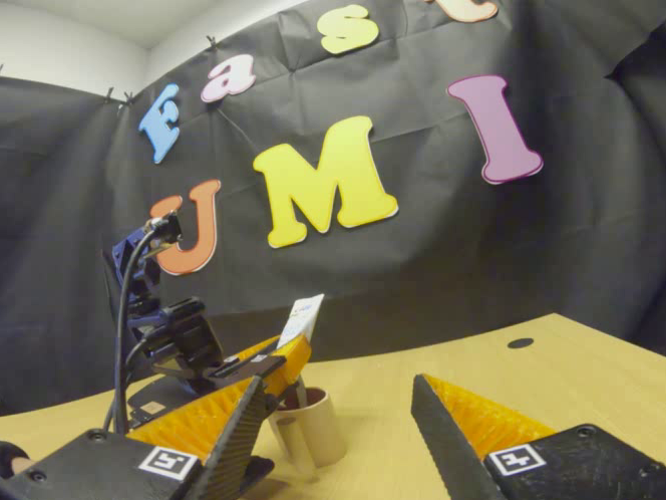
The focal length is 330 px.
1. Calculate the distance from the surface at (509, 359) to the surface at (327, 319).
44.4 cm.
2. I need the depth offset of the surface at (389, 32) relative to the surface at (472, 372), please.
32.3 cm.
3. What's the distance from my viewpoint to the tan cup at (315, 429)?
29.2 cm.
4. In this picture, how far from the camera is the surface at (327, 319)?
77.7 cm.
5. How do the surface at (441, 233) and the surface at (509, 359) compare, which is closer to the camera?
The surface at (509, 359).
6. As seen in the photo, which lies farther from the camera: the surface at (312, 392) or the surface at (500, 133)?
The surface at (500, 133).
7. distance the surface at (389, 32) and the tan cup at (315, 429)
113.2 cm.
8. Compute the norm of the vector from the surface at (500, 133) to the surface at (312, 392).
67.8 cm.
